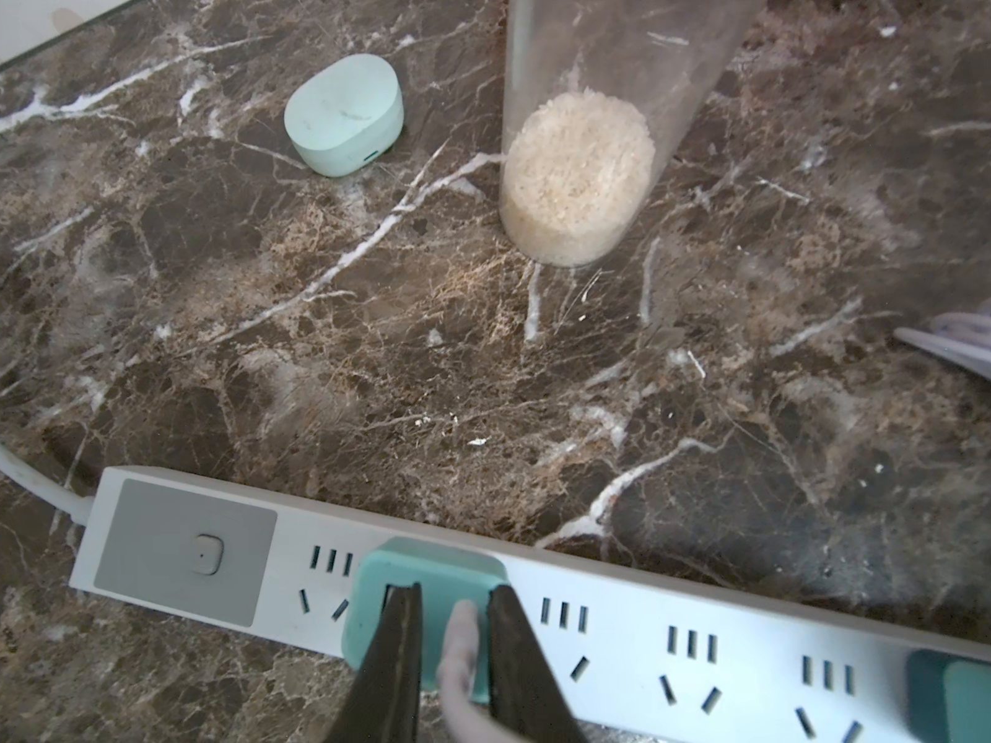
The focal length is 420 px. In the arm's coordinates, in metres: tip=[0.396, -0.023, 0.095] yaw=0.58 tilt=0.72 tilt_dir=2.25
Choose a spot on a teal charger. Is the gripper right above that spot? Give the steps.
Teal charger: pixel (455, 574)
Spot straight below the gripper: (453, 605)
Error right in the image ≈ 0.001 m
Error up in the image ≈ 0.004 m
Image right, in the arm's axes = (cos(yaw), sin(yaw)) = (cos(0.58), sin(0.58)) = (0.836, 0.548)
Image up, in the arm's axes = (-sin(yaw), cos(yaw)) = (-0.548, 0.836)
Move = error right × image right + error up × image up = 0.001 × (0.836, 0.548) + 0.004 × (-0.548, 0.836) = (-0.001, 0.004) m
Goal = tip + move = (0.396, -0.023) + (-0.001, 0.004) = (0.395, -0.019) m
Distance to move = √((-0.001)² + 0.004²) = 0.004 m
Lined up (within 0.02 m)? 0.004 < 0.02, so yes
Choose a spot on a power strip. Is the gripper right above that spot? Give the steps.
Power strip: pixel (687, 661)
Spot straight below the gripper: (453, 605)
Error right in the image ≈ 0.072 m
Error up in the image ≈ -0.029 m
Image right, in the arm's axes = (cos(yaw), sin(yaw)) = (cos(0.58), sin(0.58)) = (0.836, 0.548)
Image up, in the arm's axes = (-sin(yaw), cos(yaw)) = (-0.548, 0.836)
Move = error right × image right + error up × image up = 0.072 × (0.836, 0.548) + (-0.029) × (-0.548, 0.836) = (0.076, 0.015) m
Goal = tip + move = (0.396, -0.023) + (0.076, 0.015) = (0.472, -0.008) m
Distance to move = √(0.076² + 0.015²) = 0.077 m
Lined up (within 0.02 m)? 0.077 ≥ 0.02, so no
